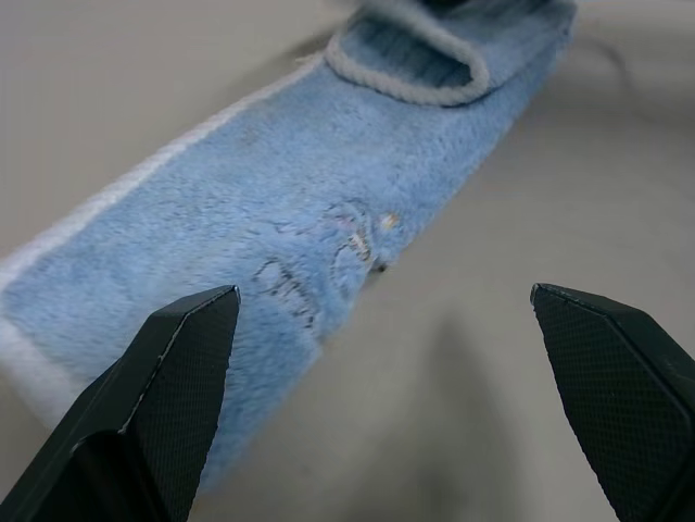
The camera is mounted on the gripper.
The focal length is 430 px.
measured depth of the spot at (226,262):
116 millimetres
the spot at (200,419) range from camera:
79 millimetres
the spot at (353,200) or the spot at (472,95) in front:
the spot at (353,200)
